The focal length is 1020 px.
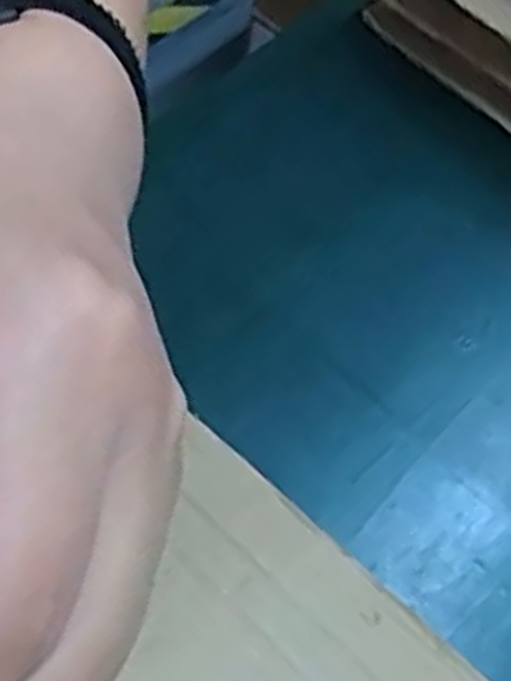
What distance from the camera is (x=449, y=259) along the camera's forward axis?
0.372m

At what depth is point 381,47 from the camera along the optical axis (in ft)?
1.384

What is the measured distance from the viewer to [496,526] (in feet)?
1.052

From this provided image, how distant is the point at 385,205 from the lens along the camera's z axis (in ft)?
1.258

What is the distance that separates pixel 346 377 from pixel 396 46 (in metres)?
0.156

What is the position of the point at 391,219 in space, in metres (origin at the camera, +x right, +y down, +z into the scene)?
(0.050, -0.045, 0.380)

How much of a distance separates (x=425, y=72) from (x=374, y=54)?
0.96 inches

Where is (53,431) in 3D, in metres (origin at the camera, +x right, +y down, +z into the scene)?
(-0.027, 0.012, 0.135)

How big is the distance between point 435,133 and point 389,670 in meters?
0.219

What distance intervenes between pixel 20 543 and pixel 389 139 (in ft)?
1.010

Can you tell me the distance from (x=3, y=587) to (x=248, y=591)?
15.4 cm

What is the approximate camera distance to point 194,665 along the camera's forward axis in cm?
26.2

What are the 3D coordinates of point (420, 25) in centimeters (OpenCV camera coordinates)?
(6.5, -12.5, 40.4)

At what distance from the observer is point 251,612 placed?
0.888 ft

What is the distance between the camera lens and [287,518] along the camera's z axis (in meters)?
0.285

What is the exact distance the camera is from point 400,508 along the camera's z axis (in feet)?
1.044

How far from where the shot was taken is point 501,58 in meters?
0.388
